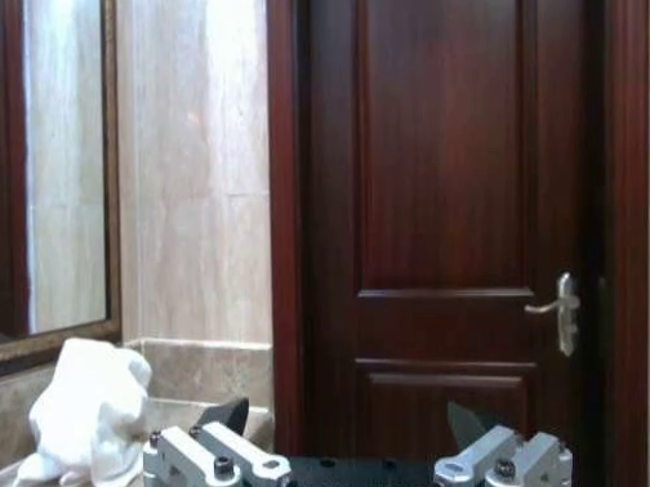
Operator: Less than 2000 millimetres between the lens and the point at <584, 169>?
Robot: yes
Operator: Give me the depth of the point at <560, 49>. No need to be exact. Spell it out.
Robot: one thousand eight millimetres
Operator: Say whether the point at <608, 211> is located less than 2000 millimetres from the camera that shot this.
Robot: yes
Operator: At what distance from the camera does the point at <274, 438> appear? No need to be exact. Spell it out.
Robot: one thousand twenty-two millimetres
Operator: Estimate depth: the point at <473, 271>. No need to be exact. Spell it out.
Robot: one thousand forty-eight millimetres
Operator: Based on this photo, what's the distance between the point at <504, 293> and the point at <584, 169>? No need to be exact. Spell it out.
Robot: two hundred seventy-nine millimetres
Operator: Tell me the distance from the viewpoint to the point at <504, 293>. No need to be exact. Spell it out.
Robot: one thousand thirty-one millimetres
